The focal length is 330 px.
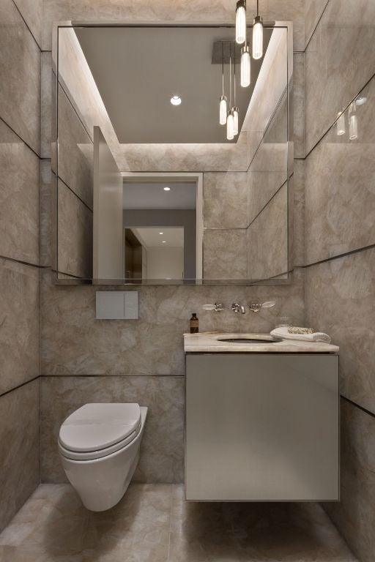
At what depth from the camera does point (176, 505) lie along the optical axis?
154 centimetres

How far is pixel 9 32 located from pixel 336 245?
5.53 feet

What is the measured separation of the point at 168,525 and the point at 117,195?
5.02 ft

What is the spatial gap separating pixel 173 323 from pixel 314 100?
1.31 m

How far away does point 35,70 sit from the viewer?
1694 millimetres

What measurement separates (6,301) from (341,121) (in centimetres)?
158

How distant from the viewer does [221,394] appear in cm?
121

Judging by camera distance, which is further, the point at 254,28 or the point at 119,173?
the point at 119,173

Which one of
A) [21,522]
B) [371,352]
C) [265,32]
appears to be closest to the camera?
[371,352]

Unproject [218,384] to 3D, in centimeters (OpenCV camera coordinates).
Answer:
(11, 38, 122)

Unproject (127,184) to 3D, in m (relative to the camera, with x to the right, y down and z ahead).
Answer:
(-0.31, -0.50, 1.72)

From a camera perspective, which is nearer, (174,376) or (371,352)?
(371,352)

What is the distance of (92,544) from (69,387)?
2.26 feet

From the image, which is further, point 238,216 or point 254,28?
point 238,216

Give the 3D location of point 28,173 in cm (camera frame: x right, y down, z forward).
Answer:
(-77, -52, 162)

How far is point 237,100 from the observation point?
66.9 inches

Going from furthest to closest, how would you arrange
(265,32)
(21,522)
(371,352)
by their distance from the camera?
(265,32) > (21,522) > (371,352)

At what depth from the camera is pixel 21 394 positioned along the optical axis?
1532mm

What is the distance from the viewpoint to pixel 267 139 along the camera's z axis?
1.74 m

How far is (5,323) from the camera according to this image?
1.42 m

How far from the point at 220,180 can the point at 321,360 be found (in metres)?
1.02

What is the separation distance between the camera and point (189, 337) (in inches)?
60.7

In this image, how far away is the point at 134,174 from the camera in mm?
1724
